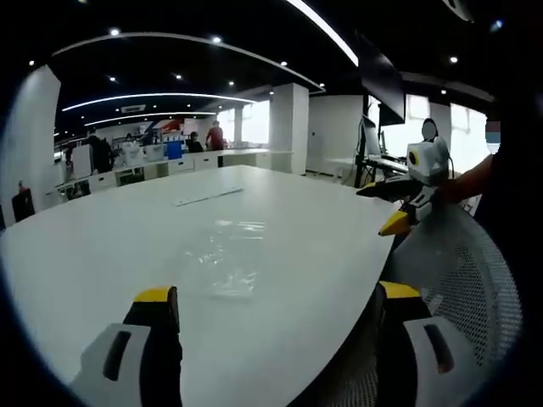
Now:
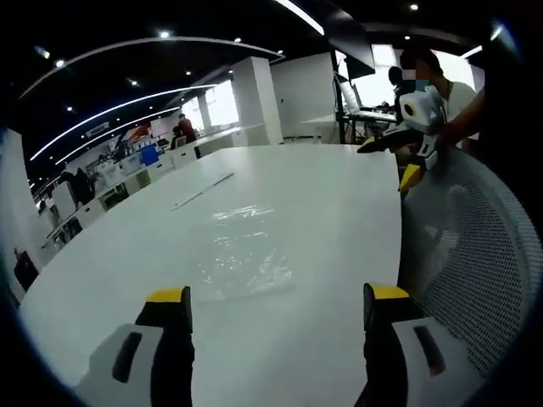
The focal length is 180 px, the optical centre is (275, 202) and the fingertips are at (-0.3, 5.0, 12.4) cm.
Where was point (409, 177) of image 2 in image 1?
[393, 222]
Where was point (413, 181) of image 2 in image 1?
[398, 228]
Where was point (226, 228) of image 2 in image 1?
[222, 236]
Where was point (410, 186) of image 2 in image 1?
[394, 233]
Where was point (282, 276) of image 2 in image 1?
[245, 289]
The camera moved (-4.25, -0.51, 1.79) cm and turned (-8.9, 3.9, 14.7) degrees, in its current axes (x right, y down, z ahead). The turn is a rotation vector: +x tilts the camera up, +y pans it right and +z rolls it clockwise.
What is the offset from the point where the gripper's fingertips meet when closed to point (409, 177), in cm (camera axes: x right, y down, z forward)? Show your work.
In image 1: (393, 222)
Lens distortion: too large to triangulate
Depth ≈ 21.4 cm
Right of the camera ≈ 20.1 cm
Down from the camera ≈ -3.8 cm
Offset = (right, down, depth) - fingertips = (20.1, -3.8, 21.4) - (-0.3, 5.0, 12.4) = (20.4, -8.8, 9.0) cm
Would closing now pinch that exact spot? no
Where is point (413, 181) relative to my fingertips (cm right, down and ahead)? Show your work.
In image 1: (398, 228)
Lens distortion: too large to triangulate
Depth ≈ 21.4 cm
Right of the camera ≈ 21.1 cm
Down from the camera ≈ -3.2 cm
Offset = (right, down, depth) - fingertips = (21.1, -3.2, 21.4) - (-0.3, 5.0, 12.4) = (21.4, -8.2, 9.0) cm
Would closing now pinch that exact spot? no
